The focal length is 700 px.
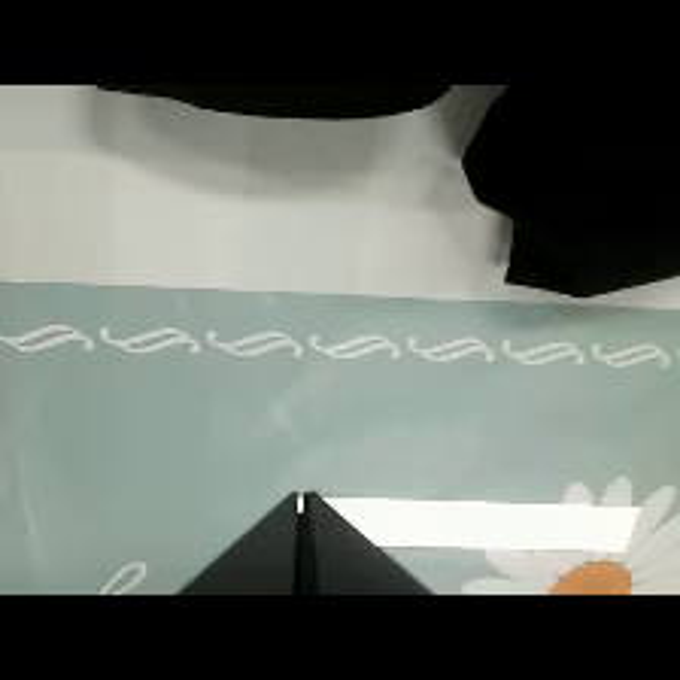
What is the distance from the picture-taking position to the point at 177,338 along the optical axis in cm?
25.6

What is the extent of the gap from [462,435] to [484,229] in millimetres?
88

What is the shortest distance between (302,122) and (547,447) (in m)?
0.171

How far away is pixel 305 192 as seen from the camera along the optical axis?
0.239m

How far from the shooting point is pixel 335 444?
0.286 m

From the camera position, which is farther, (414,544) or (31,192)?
(414,544)

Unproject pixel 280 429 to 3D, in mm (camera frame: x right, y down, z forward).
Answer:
(-6, 21, 279)

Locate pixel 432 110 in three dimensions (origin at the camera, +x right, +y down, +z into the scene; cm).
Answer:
(4.6, -8.9, 23.2)

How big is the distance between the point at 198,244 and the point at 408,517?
0.489 feet

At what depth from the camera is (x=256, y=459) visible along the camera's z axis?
0.281m

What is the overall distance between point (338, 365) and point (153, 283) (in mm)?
77

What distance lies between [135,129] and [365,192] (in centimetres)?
8.0

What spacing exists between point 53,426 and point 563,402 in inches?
8.08

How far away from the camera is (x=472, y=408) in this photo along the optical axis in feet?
0.944

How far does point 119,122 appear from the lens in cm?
22.0

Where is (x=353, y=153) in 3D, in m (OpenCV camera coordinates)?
(0.020, -0.076, 0.235)

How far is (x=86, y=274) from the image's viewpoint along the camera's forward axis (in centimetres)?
24.1

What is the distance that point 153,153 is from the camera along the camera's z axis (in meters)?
0.226

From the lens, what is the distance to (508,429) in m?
0.294
